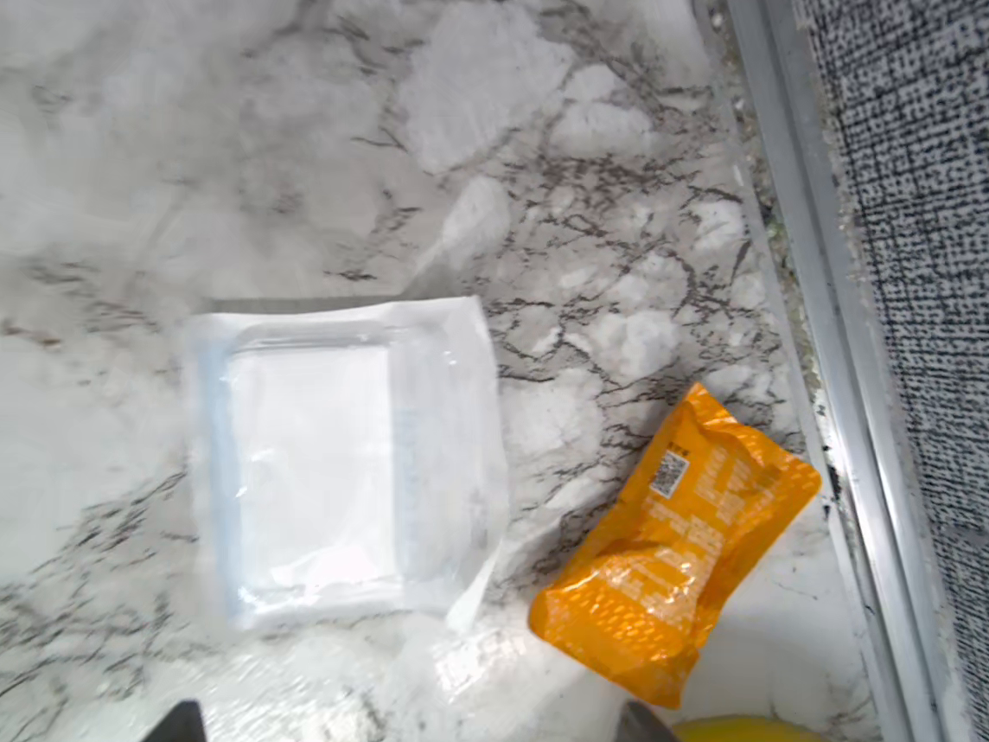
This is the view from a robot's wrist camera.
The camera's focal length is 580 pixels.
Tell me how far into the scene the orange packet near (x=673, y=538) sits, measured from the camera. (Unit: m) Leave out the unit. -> 0.191
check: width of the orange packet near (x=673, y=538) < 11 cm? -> Yes
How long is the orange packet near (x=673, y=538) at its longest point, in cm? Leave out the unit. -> 9.6
